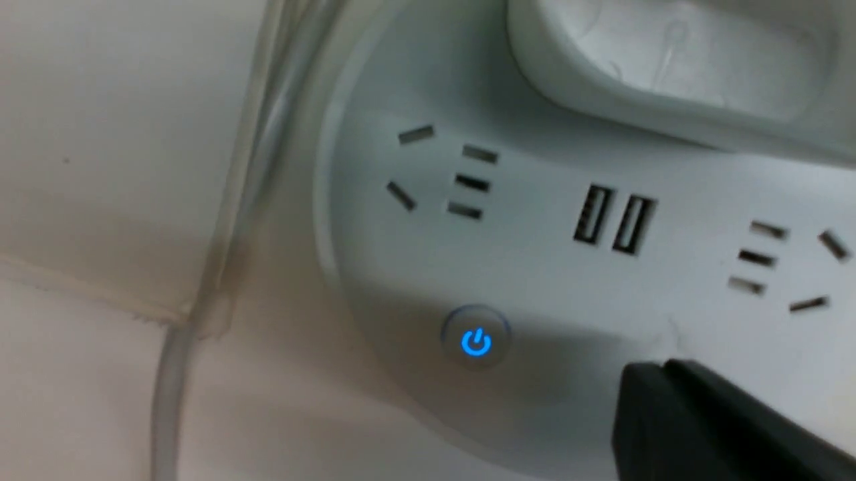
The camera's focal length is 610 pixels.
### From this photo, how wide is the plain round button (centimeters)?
1.6

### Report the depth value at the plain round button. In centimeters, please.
13.5

